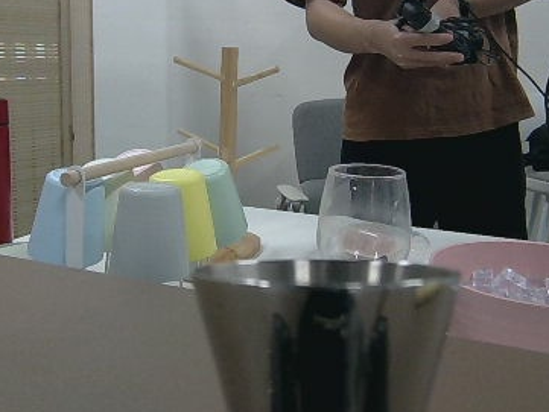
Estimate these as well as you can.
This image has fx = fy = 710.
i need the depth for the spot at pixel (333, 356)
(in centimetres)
13.0 cm
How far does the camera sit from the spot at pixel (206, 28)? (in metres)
2.567 m
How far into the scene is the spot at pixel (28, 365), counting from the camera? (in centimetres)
42.1 cm
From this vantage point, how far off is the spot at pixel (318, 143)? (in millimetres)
2135 mm
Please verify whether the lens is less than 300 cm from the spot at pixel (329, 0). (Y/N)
Y
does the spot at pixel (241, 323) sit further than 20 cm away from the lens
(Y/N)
N
